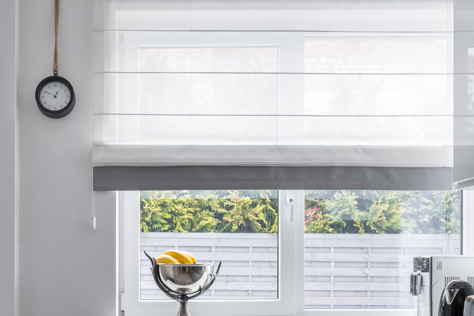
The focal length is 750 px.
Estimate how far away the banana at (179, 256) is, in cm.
350.6
